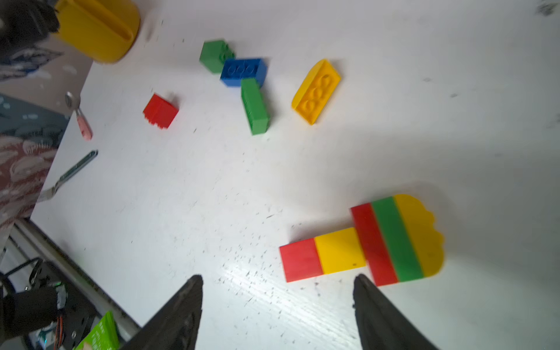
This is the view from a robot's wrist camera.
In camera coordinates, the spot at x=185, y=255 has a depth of 0.28 m.
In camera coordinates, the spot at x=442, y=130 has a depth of 0.20 m.
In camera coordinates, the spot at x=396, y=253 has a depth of 0.16 m.
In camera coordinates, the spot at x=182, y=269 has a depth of 0.28 m.
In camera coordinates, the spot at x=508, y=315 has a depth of 0.16 m.
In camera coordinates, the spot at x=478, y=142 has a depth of 0.18 m.
